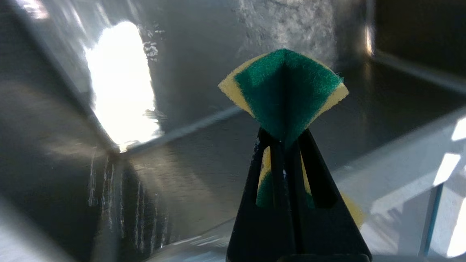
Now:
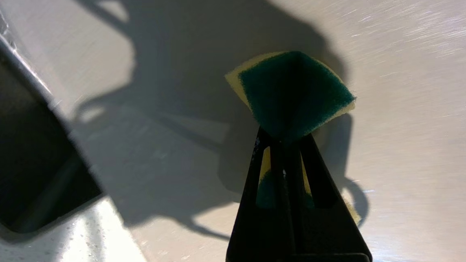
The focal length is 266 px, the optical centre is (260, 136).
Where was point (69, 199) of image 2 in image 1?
[130, 235]
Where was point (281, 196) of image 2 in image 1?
on the gripper
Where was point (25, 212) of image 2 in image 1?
[92, 251]
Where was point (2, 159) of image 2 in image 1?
[64, 192]
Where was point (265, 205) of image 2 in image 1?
on the gripper
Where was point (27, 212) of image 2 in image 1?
[93, 249]
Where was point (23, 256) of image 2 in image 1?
out of view
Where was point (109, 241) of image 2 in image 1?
out of view
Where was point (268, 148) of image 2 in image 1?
on the gripper
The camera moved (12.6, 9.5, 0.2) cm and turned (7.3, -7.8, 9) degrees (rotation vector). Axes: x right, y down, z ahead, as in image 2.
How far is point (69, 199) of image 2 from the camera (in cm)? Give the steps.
Same point in image 1: (130, 235)
Lens distortion: small
Without the rotation = (130, 235) rotated by (-7.3, 7.8, -9) degrees = (185, 286)
Parallax in x = 185 - 69 = 116 px
Pixels from centre = 185 - 260 = -75 px
Depth = (focal length * move right - pixels from centre * move ahead) / parallax = (266 * 12.6 - (-75) * 0.2) / 116 = (3351.6 - (-15)) / 116 = 3366.6 / 116 = 29.0 cm
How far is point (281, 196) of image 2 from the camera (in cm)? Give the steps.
Same point in image 1: it moves with the camera, so can't triangulate
Depth by eye ≈ 8.1 cm
